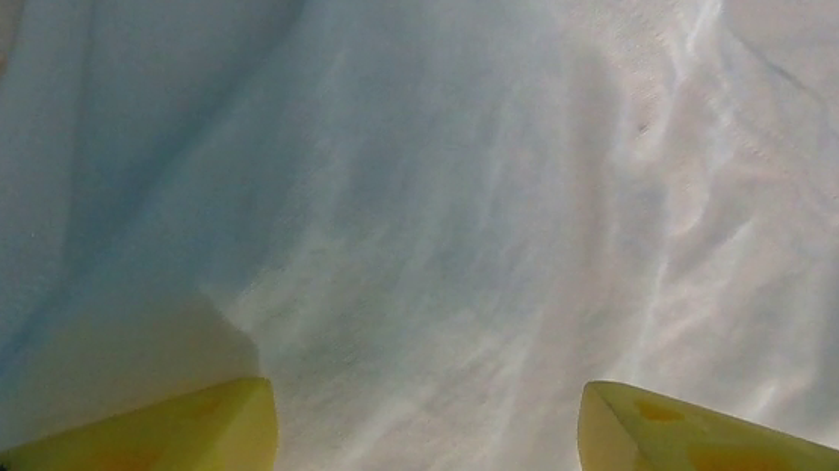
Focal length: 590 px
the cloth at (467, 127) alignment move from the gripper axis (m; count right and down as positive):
(+0.01, -0.03)
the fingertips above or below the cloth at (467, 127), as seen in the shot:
below
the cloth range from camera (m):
0.13
